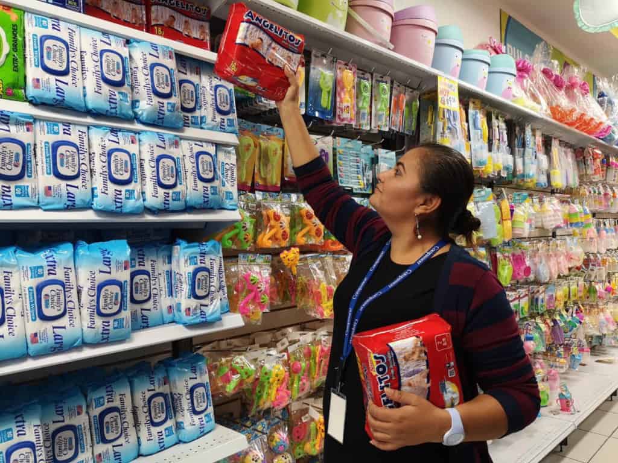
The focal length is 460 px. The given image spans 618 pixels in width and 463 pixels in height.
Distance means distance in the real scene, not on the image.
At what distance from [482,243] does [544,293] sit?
99cm

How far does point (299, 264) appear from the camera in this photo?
2.02m

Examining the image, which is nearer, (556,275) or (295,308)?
(295,308)

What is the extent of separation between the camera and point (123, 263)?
1264mm

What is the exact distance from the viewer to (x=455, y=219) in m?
1.32

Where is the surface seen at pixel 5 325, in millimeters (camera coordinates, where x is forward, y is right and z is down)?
(1074, -710, 221)

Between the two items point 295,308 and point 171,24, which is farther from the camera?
point 295,308

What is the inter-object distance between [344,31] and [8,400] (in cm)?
182

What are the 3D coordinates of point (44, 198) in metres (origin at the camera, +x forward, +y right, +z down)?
(1.15, -0.66, -0.08)

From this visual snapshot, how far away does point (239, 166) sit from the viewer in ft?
5.80

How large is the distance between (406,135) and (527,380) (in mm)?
1775

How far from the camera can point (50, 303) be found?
114cm

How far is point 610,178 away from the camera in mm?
4871

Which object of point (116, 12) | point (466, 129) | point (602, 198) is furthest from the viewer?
point (602, 198)

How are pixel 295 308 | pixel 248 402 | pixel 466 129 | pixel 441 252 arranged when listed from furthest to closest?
1. pixel 466 129
2. pixel 295 308
3. pixel 248 402
4. pixel 441 252

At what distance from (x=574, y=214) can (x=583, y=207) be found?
34 centimetres

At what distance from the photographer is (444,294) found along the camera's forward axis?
1.09 meters

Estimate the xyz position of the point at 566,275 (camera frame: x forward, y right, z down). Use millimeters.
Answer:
(4238, 2374, 409)

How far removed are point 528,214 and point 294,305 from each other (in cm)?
208

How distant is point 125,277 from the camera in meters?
1.27

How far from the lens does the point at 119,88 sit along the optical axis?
1.28 metres

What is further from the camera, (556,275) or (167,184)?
(556,275)

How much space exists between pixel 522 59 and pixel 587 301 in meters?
2.42
